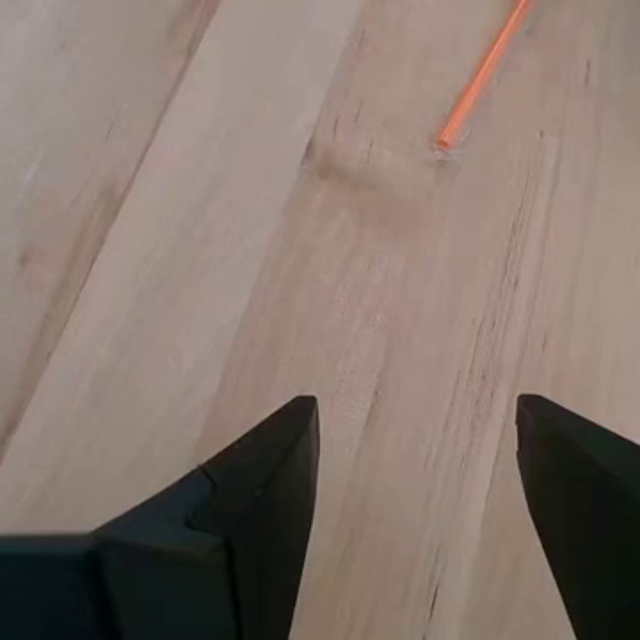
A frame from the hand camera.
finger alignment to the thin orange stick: Right 3 centimetres; up 7 centimetres.
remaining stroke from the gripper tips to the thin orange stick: 15 centimetres.
